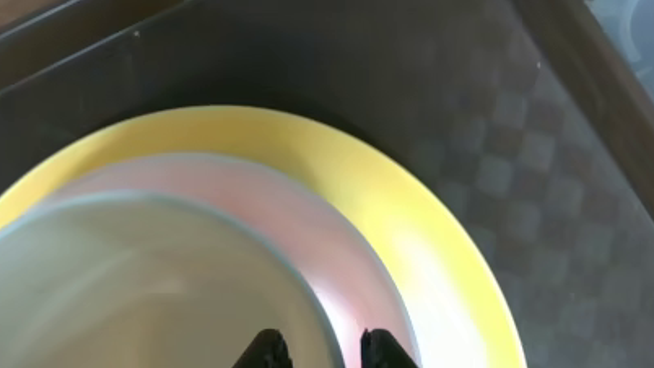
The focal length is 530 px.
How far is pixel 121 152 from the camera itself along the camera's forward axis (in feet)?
0.549

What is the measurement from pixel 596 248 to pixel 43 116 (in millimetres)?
200

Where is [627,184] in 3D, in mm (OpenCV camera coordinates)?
(103, 0, 183)

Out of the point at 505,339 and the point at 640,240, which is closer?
the point at 505,339

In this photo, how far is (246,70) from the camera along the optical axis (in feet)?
0.632

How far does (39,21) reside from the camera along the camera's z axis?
197 mm

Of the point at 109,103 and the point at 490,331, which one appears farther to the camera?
the point at 109,103

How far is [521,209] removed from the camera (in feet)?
0.598

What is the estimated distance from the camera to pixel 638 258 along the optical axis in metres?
0.179

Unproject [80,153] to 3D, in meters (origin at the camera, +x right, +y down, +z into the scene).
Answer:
(-0.079, -0.010, 0.166)

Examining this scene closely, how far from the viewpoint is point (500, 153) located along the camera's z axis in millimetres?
186

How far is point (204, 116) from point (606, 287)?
0.472 ft

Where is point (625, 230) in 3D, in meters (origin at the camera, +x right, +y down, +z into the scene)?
(0.101, 0.016, 0.180)

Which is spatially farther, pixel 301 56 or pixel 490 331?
pixel 301 56

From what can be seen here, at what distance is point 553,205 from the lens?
0.182 metres

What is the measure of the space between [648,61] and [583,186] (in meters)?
0.049

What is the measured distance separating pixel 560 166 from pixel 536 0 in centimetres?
6.1

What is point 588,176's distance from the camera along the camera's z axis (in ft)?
0.603

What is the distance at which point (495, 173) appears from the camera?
0.185 m

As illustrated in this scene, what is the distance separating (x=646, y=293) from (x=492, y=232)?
54mm
